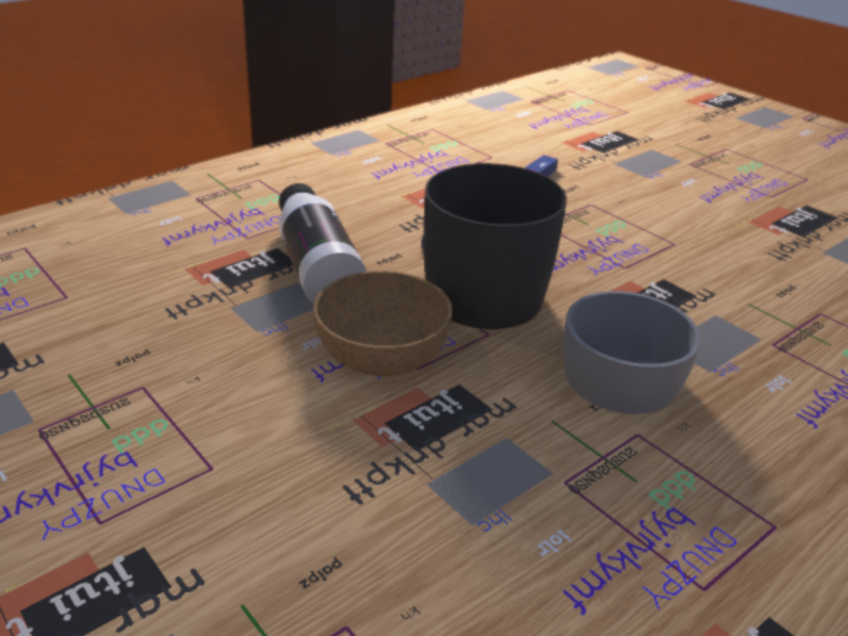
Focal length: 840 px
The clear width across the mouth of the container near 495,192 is 89 millimetres.
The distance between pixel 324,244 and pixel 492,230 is 116 millimetres.
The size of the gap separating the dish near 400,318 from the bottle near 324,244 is 6 millimetres.
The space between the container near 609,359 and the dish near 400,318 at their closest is 68 millimetres.
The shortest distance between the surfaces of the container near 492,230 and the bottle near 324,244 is 40 millimetres.
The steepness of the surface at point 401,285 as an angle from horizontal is 83 degrees.
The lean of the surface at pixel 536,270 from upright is 4 degrees.
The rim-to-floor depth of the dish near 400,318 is 28 millimetres.
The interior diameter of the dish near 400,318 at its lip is 82 millimetres.
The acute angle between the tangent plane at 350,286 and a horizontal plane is 84 degrees.
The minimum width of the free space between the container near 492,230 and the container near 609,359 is 33 millimetres.
